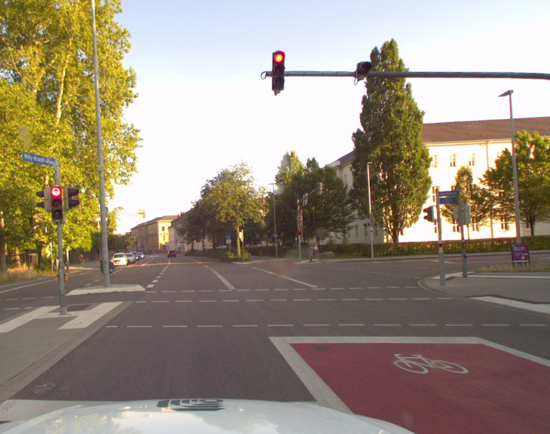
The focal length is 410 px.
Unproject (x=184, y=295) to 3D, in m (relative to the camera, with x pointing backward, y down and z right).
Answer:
(-12.93, 2.56, -3.05)

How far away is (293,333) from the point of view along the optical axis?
7.29 metres

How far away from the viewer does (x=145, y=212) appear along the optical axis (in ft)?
131

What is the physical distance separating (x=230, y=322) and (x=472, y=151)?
2257 inches

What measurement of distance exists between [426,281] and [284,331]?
12447 mm

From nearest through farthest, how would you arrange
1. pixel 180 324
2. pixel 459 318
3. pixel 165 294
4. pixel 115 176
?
pixel 180 324, pixel 459 318, pixel 165 294, pixel 115 176

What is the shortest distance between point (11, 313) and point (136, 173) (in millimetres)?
33090

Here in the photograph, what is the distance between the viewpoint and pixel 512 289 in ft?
48.0

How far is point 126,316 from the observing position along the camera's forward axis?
8.71 metres

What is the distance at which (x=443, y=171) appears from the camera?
58.0m

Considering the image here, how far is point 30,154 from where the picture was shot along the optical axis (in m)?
8.56

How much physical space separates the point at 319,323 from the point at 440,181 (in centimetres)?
5339

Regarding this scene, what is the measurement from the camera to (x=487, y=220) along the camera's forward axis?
4942cm

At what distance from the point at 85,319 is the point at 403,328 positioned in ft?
21.2

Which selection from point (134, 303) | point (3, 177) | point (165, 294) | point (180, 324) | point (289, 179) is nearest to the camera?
point (180, 324)

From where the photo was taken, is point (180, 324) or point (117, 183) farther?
point (117, 183)

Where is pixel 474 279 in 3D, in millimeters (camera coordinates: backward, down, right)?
(-18422, 2561, 7671)

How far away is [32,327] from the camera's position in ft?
24.5

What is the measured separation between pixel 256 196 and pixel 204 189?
897 centimetres

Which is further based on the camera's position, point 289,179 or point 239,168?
point 289,179

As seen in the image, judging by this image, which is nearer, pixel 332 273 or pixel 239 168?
pixel 332 273

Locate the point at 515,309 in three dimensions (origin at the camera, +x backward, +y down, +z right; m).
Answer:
(-11.09, 2.23, 5.52)

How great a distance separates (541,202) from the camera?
1738 inches
